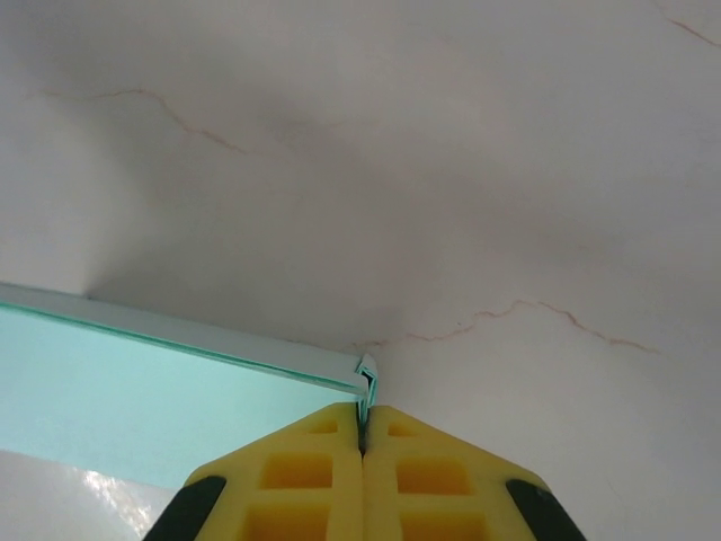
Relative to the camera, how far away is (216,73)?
24.2cm

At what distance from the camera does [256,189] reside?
233mm

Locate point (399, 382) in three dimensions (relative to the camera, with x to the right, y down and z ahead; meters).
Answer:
(0.020, 0.055, 0.218)

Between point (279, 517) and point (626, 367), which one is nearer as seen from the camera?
point (279, 517)

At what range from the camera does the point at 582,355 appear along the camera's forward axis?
217 millimetres

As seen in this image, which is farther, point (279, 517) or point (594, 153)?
point (594, 153)

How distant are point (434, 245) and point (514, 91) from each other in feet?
0.310

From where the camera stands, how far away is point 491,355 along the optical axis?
0.715 ft

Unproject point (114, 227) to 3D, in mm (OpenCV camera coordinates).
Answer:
(-129, -23, 232)

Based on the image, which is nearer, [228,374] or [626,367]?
[228,374]

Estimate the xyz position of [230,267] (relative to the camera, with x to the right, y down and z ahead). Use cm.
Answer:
(-6.6, -0.2, 22.8)

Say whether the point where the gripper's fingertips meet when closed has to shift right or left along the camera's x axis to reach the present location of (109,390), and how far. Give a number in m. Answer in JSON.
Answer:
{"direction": "left", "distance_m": 0.067}

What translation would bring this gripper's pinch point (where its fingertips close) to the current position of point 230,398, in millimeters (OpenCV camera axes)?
(-35, 0, 22)

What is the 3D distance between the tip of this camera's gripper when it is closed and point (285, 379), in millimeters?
29

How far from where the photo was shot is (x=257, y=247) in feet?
0.750

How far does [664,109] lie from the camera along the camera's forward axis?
9.11 inches

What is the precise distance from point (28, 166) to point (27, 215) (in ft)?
0.091

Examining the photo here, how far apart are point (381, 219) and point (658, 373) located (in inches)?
6.14

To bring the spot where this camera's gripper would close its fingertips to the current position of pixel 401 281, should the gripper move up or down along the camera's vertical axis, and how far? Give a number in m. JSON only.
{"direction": "up", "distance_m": 0.028}

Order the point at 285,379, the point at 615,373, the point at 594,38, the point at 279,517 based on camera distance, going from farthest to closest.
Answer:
the point at 594,38
the point at 615,373
the point at 285,379
the point at 279,517

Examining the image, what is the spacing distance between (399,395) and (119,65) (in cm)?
23.4

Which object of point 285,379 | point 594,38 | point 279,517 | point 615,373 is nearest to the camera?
point 279,517

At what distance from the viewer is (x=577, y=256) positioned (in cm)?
22.3

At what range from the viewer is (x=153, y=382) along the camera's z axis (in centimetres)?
11.6

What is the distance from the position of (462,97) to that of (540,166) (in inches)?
2.16

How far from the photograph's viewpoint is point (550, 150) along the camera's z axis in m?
0.231
